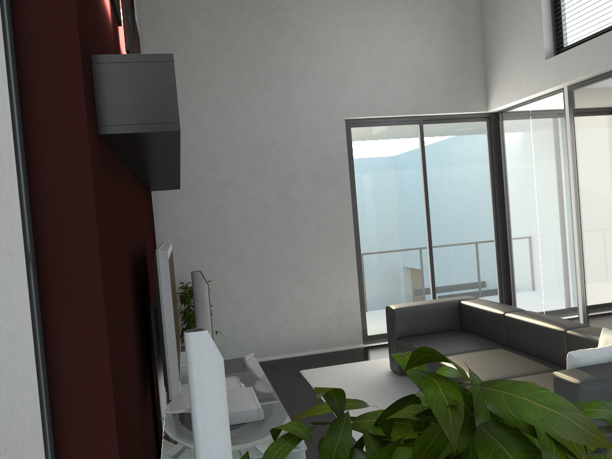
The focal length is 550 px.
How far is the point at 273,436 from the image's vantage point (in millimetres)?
512

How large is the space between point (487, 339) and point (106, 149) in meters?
3.79

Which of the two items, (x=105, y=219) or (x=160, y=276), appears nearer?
(x=105, y=219)

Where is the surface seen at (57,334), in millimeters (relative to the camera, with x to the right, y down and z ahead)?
(-824, 349, 1823)

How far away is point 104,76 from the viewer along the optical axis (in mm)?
2085

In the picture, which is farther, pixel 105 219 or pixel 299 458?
pixel 299 458

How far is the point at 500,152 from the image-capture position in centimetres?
694

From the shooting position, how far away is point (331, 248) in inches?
253

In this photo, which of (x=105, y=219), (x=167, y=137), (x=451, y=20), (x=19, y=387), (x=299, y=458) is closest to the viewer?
(x=19, y=387)

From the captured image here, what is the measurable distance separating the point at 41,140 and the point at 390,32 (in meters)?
5.51

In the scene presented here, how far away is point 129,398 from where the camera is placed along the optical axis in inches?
91.8

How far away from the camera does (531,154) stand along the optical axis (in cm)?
637

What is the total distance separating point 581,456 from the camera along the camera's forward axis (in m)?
0.34

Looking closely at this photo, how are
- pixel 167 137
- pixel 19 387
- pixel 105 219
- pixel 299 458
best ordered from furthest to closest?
pixel 299 458, pixel 167 137, pixel 105 219, pixel 19 387

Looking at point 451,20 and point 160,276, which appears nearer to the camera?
point 160,276

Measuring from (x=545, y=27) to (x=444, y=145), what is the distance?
5.64 ft

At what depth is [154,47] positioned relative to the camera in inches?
235

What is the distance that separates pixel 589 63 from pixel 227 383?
14.2 ft

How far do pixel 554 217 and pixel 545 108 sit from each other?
119 cm

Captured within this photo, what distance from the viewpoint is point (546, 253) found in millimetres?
6242

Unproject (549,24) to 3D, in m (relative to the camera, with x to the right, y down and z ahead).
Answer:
(2.53, -2.13, 5.76)

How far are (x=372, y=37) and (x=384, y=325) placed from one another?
3431 mm

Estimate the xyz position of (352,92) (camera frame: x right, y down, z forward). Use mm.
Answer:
(543, -1604, 6477)
